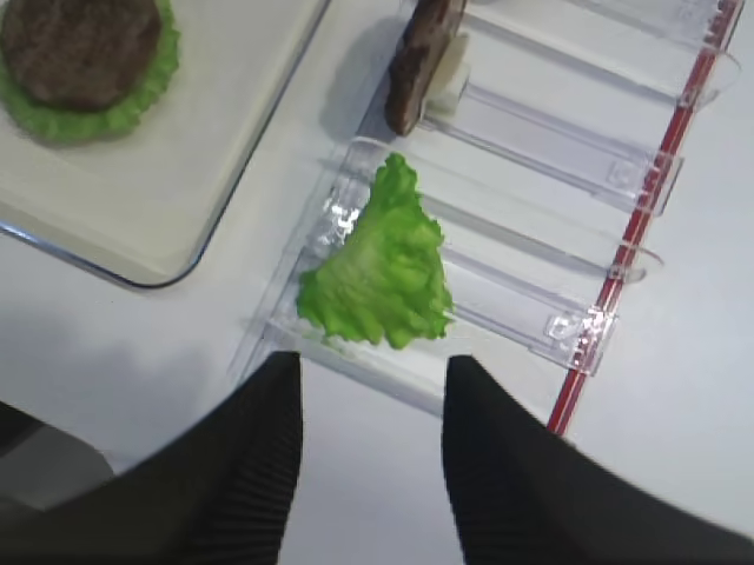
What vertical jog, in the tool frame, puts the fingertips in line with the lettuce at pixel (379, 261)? 1.2 inches down.
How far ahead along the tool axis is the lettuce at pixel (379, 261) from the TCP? Approximately 5.9 inches.
